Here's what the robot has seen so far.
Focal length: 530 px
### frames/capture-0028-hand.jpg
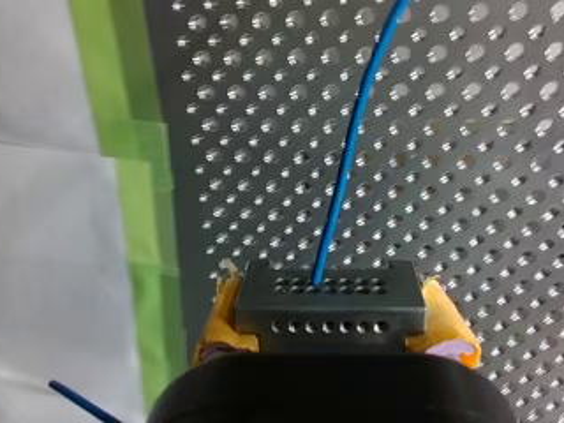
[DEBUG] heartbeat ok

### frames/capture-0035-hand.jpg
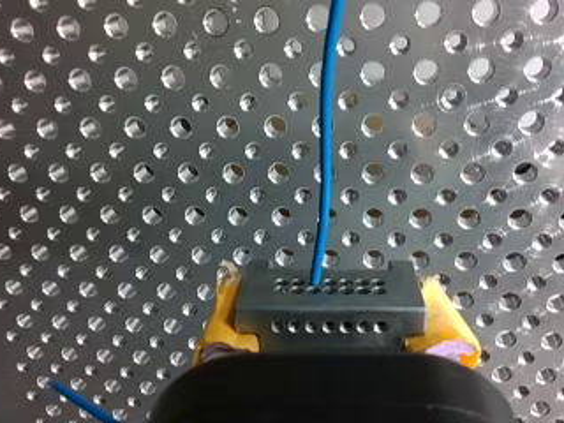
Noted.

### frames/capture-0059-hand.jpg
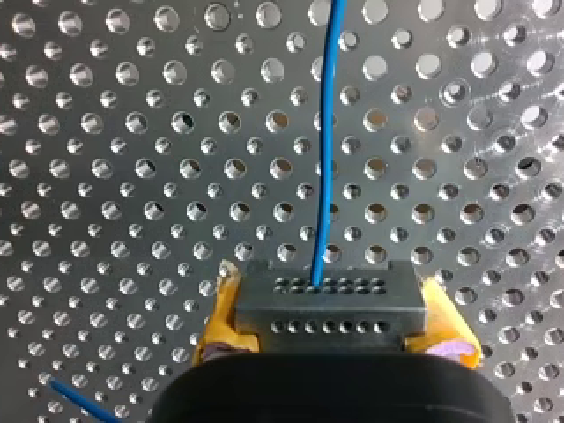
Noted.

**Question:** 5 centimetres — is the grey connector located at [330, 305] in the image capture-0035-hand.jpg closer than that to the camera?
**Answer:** No.

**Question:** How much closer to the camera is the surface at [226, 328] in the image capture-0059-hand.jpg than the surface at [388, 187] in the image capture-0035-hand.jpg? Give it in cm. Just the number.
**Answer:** 10

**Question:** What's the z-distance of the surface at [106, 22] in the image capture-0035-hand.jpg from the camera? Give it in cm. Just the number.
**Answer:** 22

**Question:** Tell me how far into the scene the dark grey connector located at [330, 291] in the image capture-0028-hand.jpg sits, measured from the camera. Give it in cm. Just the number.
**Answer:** 12

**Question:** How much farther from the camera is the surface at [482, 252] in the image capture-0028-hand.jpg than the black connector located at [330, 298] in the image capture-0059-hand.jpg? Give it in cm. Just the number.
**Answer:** 21

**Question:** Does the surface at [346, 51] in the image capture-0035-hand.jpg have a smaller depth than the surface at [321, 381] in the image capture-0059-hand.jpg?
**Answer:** No.

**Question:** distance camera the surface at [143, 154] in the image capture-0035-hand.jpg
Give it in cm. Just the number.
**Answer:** 24

